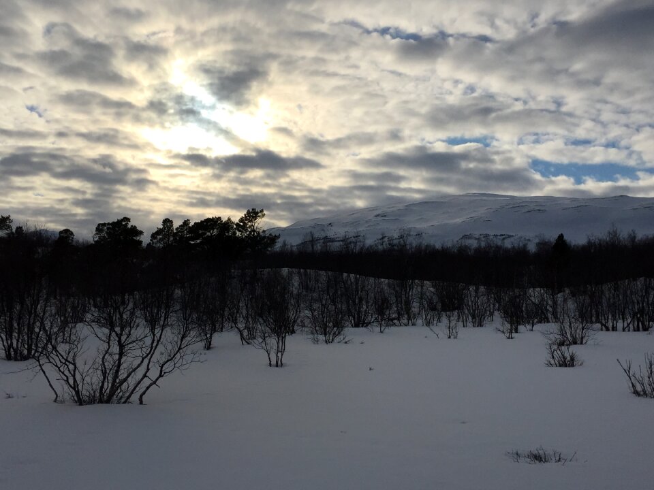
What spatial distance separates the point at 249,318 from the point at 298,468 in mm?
26716

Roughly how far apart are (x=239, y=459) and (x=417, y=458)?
7.86ft

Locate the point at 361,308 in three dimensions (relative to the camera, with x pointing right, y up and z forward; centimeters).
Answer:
(267, -494, 3734)

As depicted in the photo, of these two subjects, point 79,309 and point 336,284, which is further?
point 336,284

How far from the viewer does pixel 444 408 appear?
33.0 feet

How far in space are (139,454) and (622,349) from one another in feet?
66.2

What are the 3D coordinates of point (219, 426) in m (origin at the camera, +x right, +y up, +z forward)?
(-1.85, -3.11, 8.26)

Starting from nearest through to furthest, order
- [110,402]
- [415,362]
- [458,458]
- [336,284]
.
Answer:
[458,458], [110,402], [415,362], [336,284]

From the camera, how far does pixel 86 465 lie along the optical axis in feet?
19.5

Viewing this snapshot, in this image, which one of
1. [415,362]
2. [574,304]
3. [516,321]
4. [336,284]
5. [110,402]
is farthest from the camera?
[336,284]

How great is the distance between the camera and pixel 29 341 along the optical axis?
1883cm

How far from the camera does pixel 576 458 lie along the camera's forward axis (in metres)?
6.60

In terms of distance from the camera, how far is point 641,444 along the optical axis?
7145 mm

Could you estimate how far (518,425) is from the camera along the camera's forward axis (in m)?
8.52

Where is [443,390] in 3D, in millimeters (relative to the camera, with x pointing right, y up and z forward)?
(2914, -3666, 12078)

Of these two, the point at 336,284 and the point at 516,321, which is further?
the point at 336,284

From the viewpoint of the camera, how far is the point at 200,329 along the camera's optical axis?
24078mm

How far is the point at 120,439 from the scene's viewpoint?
700 centimetres

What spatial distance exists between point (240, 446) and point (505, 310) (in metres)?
25.8

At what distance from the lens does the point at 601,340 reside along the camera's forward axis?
2334cm

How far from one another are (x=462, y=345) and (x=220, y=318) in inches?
643

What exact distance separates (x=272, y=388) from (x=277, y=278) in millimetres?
24733

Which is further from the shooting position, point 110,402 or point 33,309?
point 33,309
